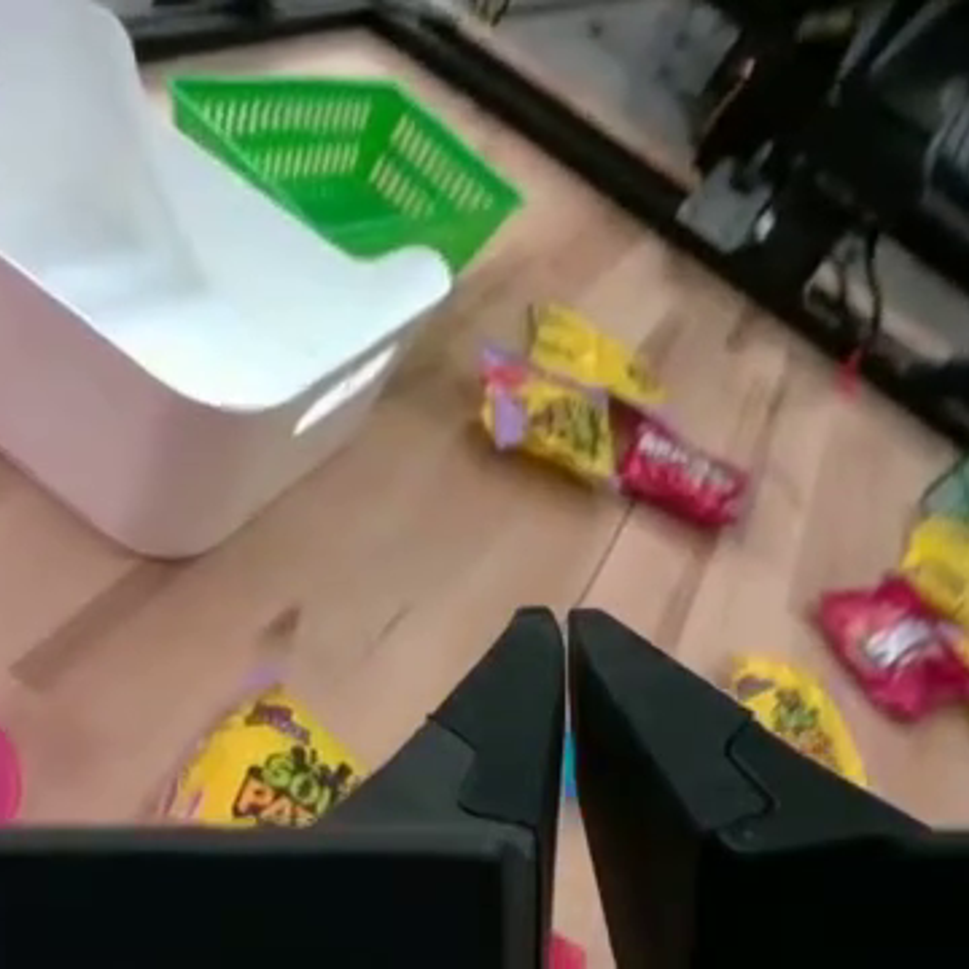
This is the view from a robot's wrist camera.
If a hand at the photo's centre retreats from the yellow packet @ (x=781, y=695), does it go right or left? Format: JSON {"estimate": "left"}
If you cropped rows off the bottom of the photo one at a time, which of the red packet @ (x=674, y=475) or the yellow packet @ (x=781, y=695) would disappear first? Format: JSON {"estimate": "the yellow packet"}
